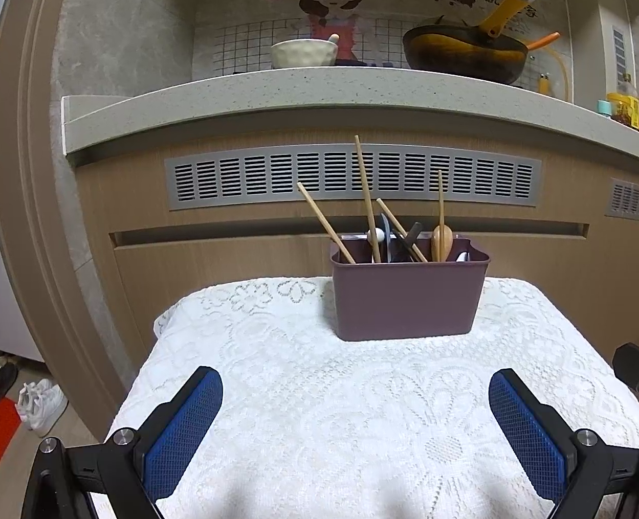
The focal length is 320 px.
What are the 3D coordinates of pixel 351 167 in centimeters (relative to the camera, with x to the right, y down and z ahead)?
(4.3, -12.9, 42.6)

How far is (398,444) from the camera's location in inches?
9.18

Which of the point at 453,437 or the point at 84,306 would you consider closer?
the point at 453,437

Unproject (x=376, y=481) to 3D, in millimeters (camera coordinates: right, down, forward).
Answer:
(40, 175, 201)

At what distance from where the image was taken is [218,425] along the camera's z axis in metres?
0.260

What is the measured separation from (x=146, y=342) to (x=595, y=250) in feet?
3.069

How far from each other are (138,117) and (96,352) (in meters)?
0.415

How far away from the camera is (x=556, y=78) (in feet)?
2.375

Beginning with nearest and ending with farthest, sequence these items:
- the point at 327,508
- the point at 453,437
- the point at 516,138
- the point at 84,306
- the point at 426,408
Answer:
the point at 327,508 < the point at 453,437 < the point at 426,408 < the point at 516,138 < the point at 84,306

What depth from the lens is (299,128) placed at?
408 mm

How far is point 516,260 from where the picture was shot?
470 millimetres

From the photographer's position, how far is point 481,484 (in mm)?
179

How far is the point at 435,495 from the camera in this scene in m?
0.181

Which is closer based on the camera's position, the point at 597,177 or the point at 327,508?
the point at 327,508

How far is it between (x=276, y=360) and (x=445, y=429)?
0.198m

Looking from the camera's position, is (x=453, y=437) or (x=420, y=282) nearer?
(x=453, y=437)

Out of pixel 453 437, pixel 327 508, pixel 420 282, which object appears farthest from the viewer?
pixel 420 282

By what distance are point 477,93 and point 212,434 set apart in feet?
1.689

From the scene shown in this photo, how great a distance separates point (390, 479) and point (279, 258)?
353 mm

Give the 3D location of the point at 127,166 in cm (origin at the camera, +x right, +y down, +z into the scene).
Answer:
(-31.4, -15.2, 42.7)

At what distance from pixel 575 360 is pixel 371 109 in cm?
43.3

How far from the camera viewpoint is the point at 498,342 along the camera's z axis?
345mm

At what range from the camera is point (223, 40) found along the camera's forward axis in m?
0.813
